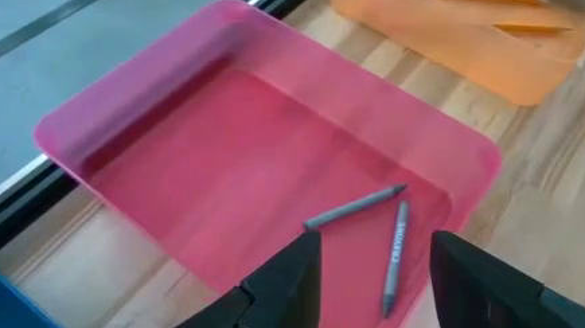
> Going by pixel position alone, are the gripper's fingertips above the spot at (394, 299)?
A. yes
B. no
A.
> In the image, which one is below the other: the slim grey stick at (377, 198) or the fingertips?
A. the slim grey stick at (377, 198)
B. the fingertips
B.
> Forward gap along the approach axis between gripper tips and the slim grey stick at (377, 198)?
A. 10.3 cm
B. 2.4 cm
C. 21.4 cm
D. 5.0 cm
C.
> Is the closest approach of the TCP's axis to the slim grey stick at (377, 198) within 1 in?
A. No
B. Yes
A.
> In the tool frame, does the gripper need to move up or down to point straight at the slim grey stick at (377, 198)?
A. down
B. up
A.
